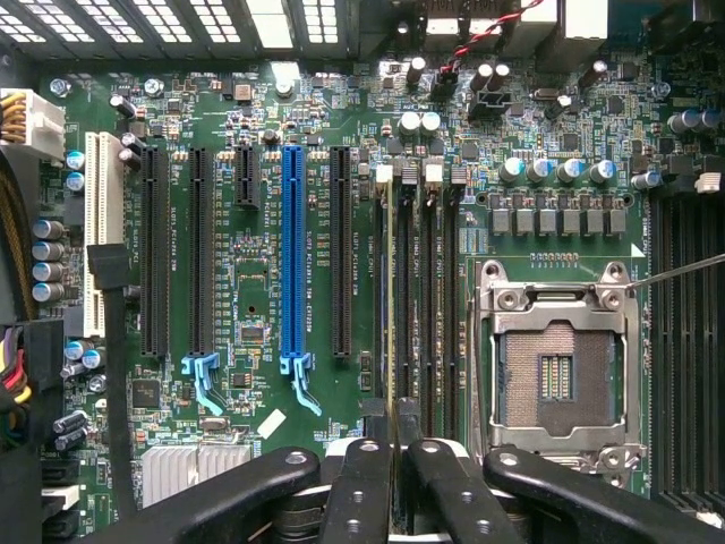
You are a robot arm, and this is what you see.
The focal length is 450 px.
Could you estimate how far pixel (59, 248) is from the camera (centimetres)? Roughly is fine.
20 cm

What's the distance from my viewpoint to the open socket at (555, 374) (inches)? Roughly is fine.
8 in

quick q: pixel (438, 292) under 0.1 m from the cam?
nope

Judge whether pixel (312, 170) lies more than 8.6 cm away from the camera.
yep

